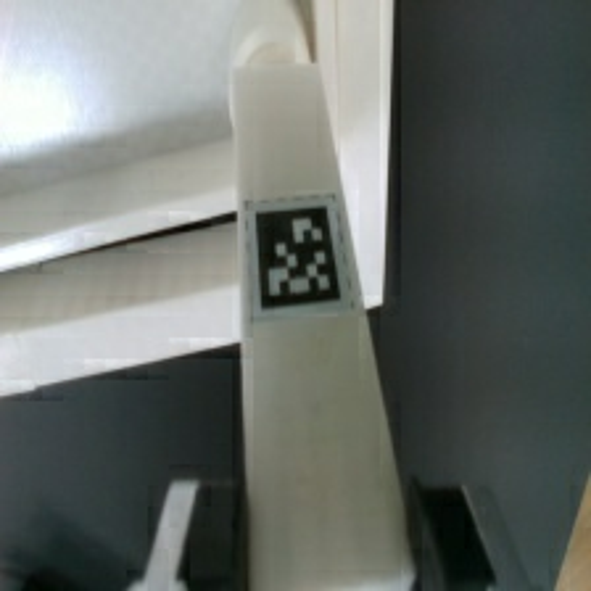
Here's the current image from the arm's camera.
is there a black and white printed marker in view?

yes, there is

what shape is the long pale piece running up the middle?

a long rectangular bar

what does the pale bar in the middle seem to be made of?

plastic, by the look of it

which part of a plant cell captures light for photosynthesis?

the chloroplast

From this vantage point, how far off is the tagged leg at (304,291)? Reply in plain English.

About 9 centimetres.

